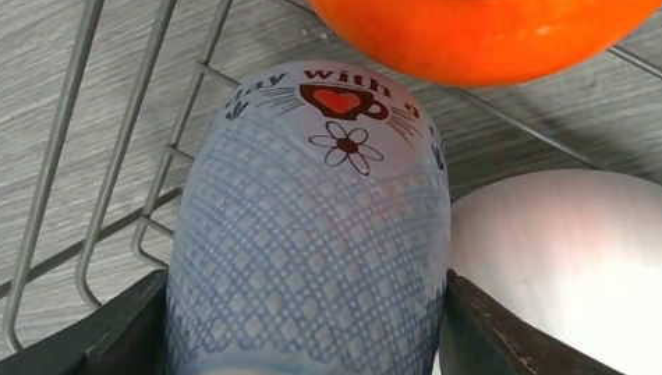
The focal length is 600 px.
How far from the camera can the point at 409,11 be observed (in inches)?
4.85

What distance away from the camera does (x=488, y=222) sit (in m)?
0.159

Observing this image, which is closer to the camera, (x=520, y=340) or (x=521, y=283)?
(x=520, y=340)

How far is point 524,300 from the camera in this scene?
14.1cm

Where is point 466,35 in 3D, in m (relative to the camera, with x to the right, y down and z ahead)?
(0.027, -0.031, 0.125)

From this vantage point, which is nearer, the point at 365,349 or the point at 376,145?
the point at 365,349

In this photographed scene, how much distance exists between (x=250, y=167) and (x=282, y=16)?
0.305ft

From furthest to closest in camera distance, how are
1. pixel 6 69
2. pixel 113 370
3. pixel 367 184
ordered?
1. pixel 6 69
2. pixel 367 184
3. pixel 113 370

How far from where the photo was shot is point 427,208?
12.9 centimetres

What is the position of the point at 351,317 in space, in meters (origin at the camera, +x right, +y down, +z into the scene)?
(0.004, 0.023, 0.107)

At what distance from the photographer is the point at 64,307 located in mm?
266

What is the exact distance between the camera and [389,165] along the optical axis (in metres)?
0.126

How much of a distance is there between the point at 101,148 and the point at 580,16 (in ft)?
0.586

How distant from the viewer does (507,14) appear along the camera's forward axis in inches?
4.69

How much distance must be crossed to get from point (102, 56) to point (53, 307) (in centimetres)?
12.1

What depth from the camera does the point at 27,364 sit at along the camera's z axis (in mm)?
84

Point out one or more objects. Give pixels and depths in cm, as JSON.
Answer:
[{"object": "white bowl", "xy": [616, 283], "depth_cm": 13.7}, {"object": "small grey mug", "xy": [310, 220], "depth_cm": 11.4}]

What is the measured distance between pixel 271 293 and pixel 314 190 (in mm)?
23
